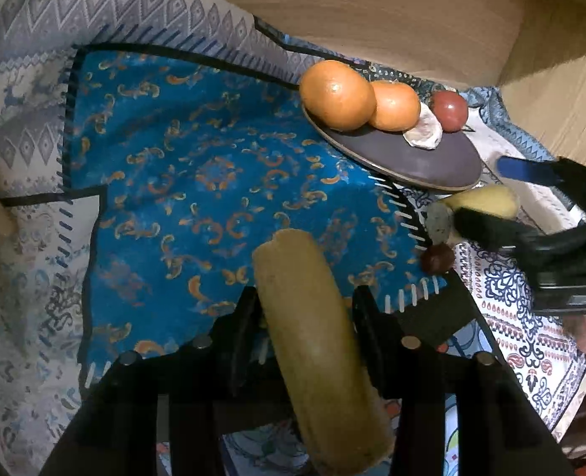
- If I'm looking through this camera, how far away is the spot at pixel (315, 370) in cm?
- 8.3 centimeters
- What's the camera's distance to the spot at pixel (302, 301) in cm?
- 9.6 centimeters
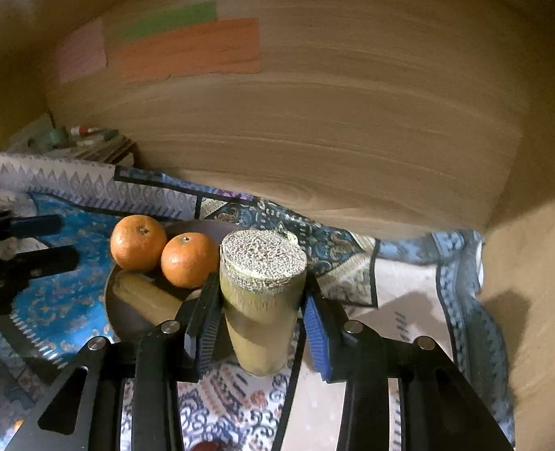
- If I'm looking through this camera, how far away is the spot at pixel (367, 345) in cm?
- 7.0 centimeters
- What's the camera's distance to the spot at pixel (355, 206) in cm?
- 29.5 centimeters
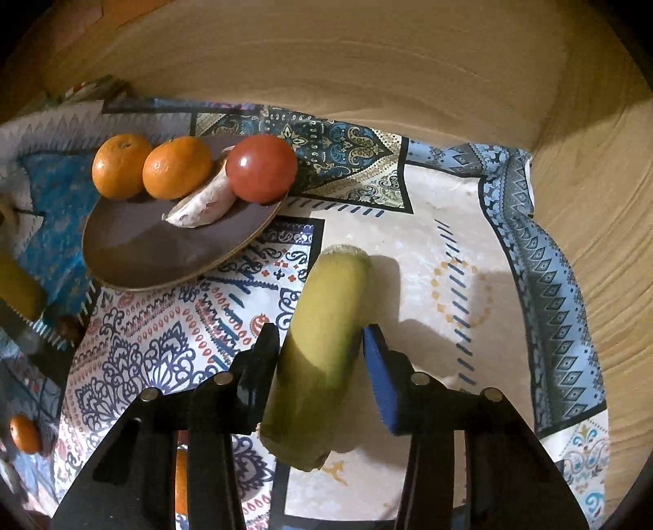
- If I'm looking through this camera, how far away is the spot at pixel (224, 289) in cm?
- 15.1 centimeters
- What's the camera's distance to the spot at pixel (313, 440) in cm?
- 7.9 centimeters
